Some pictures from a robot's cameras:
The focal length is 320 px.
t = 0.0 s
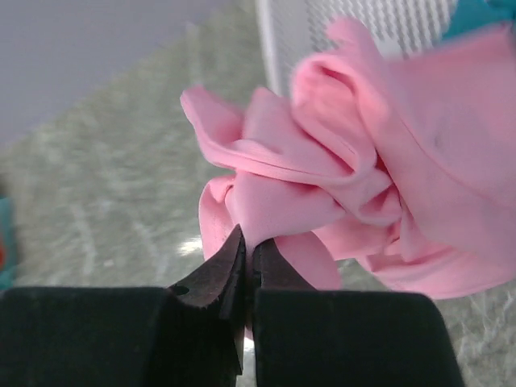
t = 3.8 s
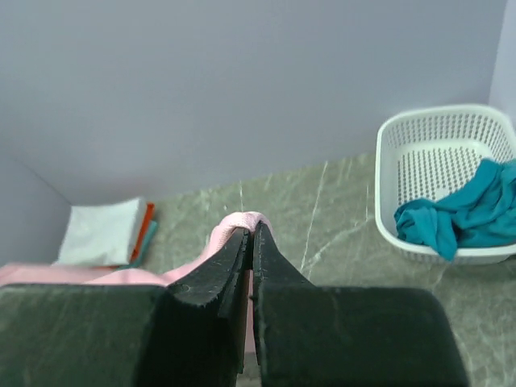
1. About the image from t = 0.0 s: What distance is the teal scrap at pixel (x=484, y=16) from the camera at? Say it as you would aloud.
Two hundred thirty-nine millimetres
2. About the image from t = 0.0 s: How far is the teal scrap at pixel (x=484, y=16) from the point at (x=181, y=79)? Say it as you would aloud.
Three hundred seventy-one millimetres
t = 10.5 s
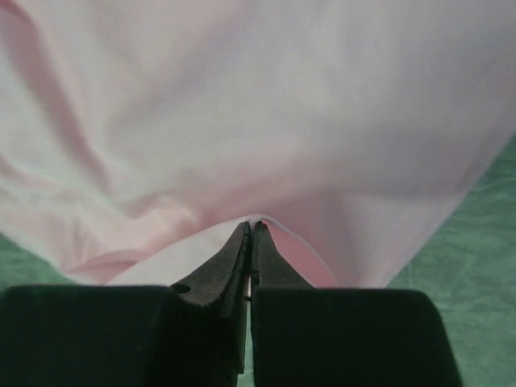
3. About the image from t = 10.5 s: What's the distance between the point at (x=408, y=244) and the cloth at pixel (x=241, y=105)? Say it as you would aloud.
One hundred thirty-five millimetres
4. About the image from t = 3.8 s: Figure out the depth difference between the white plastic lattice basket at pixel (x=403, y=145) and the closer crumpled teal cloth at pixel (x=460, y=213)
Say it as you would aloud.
Two hundred three millimetres
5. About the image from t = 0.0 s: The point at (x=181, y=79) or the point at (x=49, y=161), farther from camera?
The point at (x=49, y=161)
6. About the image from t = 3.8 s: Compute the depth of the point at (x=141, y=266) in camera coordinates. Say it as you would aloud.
Eight hundred two millimetres
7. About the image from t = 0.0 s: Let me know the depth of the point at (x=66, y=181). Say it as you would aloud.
Five hundred fifty-two millimetres
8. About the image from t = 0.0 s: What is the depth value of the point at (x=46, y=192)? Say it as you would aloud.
Five hundred sixty-nine millimetres
